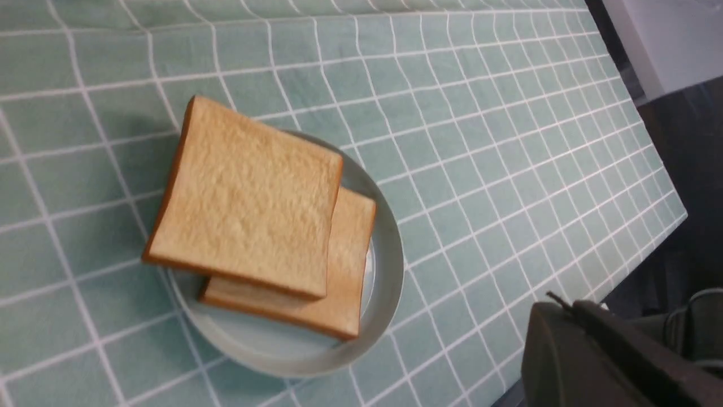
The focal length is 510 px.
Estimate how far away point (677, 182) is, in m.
0.912
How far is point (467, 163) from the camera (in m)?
0.567
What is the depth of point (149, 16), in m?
0.374
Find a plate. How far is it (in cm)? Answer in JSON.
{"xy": [277, 348], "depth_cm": 34.7}
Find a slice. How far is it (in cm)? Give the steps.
Pixel: (242, 230)
Edge pixels: (170, 177), (330, 226)
Size in the image = sqrt((330 - 170)^2 + (226 - 177)^2) = 167 px
True size ≈ 11.2 cm
Depth = focal length * true size / size in the image = 510 * 11.2 / 167 = 34.2 cm
